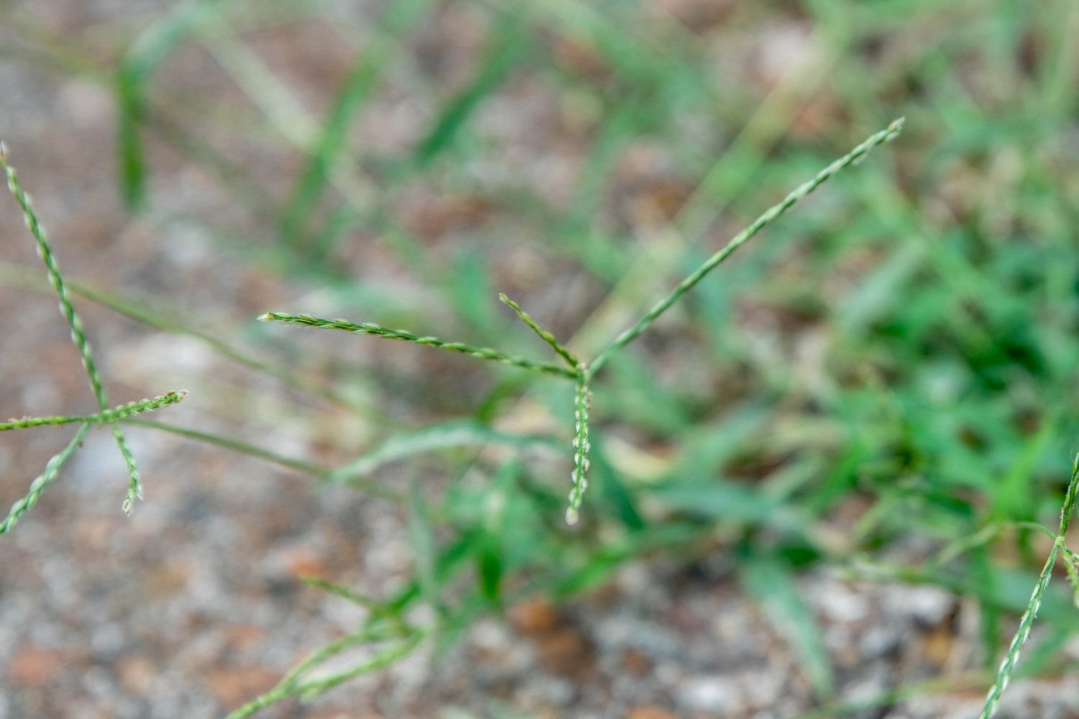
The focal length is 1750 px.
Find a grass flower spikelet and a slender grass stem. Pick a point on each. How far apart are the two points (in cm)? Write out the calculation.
Grass flower spikelet: pixel (542, 332), depth ≈ 23.7 cm
Slender grass stem: pixel (416, 341), depth ≈ 24.5 cm
Difference in the image plane ≈ 1.8 cm
Depth difference = 24.5 − 23.7 = 0.8 cm
Total distance = √(difference in the image plane² + depth difference²) = √(1.8² + 0.8²) = 2.0 cm
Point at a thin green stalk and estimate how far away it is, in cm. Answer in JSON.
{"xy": [741, 241], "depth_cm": 26.3}
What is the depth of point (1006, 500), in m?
0.32
